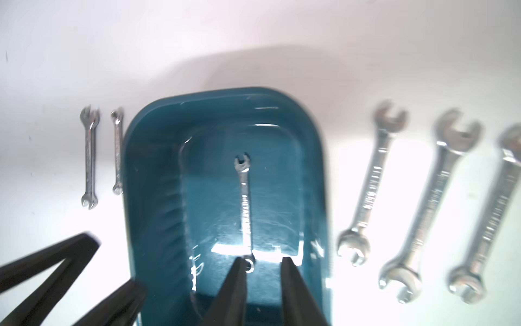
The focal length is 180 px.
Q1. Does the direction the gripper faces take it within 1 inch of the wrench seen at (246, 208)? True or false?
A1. False

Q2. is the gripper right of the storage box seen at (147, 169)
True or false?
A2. True

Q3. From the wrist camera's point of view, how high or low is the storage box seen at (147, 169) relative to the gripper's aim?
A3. The up/down offset of the storage box seen at (147, 169) from the tool axis, in the tool frame, is 0.2 inches up.

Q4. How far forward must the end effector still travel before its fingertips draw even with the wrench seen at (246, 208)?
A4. The wrench seen at (246, 208) lies ahead of the gripper tips, along the gripper axis, by 3.7 inches.

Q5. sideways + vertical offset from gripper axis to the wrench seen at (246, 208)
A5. In gripper coordinates, pointing the fingers straight at the wrench seen at (246, 208) calls for a shift of 0.6 inches left and 1.7 inches down.

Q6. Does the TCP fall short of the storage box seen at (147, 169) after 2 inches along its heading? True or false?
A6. True

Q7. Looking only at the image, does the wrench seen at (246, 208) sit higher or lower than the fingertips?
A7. In the image, the wrench seen at (246, 208) appears higher than the fingertips.

